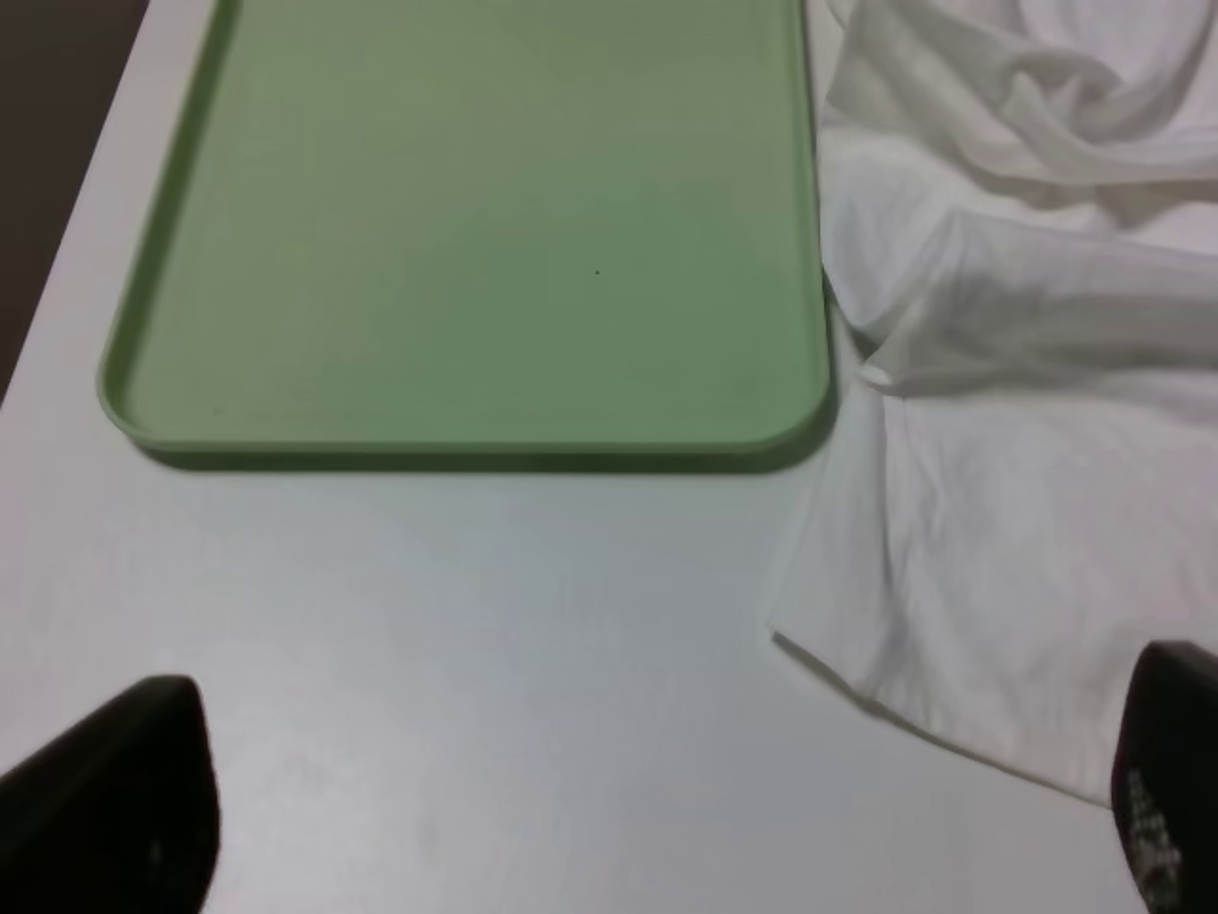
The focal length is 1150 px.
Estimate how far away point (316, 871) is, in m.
0.340
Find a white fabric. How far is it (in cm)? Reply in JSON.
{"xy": [1009, 524], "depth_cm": 39.0}
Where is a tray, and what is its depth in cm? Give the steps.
Position in the image: (453, 227)
Endpoints: (145, 228), (815, 228)
Apparent size = 815 - 145 = 670 px
Physical size ≈ 26.5 cm
Depth = focal length * physical size / apparent size = 1150 * 26.5 / 670 = 45.5 cm
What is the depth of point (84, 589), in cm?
39.0
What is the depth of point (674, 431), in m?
0.412
